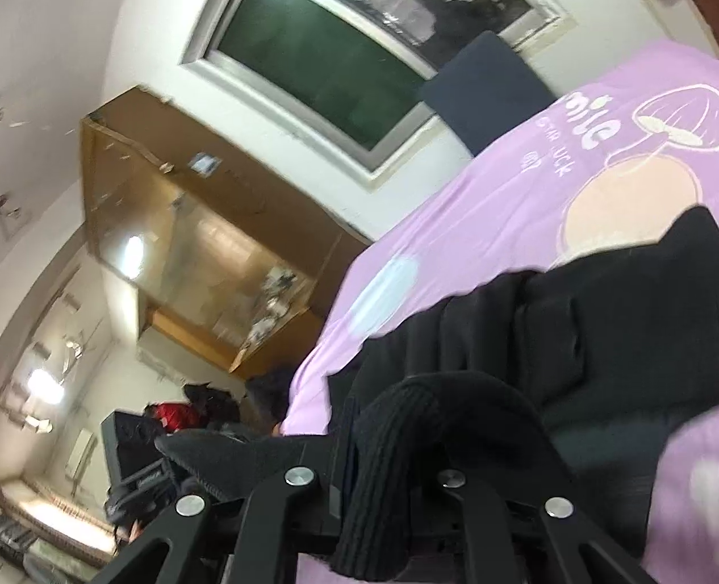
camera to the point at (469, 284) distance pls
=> 40.1 centimetres
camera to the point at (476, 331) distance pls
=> 24.8 centimetres
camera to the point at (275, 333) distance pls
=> 159.1 centimetres
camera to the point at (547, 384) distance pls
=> 21.1 centimetres
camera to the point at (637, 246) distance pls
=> 20.6 centimetres
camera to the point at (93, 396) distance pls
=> 362.7 centimetres
